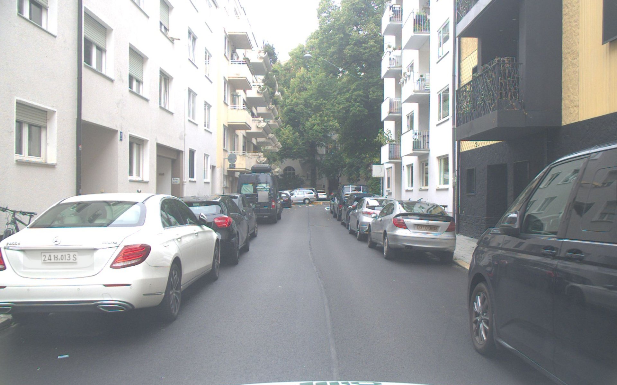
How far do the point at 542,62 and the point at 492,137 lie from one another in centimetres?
284

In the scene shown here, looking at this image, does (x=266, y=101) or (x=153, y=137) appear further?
(x=266, y=101)

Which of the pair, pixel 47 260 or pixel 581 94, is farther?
pixel 581 94

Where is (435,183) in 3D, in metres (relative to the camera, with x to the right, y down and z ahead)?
(5.52, -0.24, 23.51)

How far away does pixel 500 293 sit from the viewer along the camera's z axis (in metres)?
4.78

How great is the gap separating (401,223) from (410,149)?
12627 mm

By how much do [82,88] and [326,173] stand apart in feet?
197

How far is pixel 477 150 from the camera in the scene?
17977mm

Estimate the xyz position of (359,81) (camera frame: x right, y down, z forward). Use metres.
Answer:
(3.75, -8.42, 42.37)

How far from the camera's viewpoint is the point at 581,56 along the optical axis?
11175mm

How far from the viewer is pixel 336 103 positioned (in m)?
41.3

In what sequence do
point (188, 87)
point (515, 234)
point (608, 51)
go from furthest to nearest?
point (188, 87) → point (608, 51) → point (515, 234)

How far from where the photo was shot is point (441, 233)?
12.3 metres

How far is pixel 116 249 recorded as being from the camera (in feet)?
17.1

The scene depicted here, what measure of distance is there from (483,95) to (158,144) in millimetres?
12562

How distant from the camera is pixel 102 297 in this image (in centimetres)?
508

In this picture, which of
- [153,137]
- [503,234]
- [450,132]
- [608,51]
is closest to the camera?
[503,234]

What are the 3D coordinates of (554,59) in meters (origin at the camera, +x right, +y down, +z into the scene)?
(5.51, -2.84, 11.88)

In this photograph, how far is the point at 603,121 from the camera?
1038cm

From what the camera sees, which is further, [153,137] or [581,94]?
[153,137]

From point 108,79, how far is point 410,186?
18.8 meters

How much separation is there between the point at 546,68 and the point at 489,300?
331 inches

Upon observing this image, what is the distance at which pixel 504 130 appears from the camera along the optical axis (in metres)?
12.6
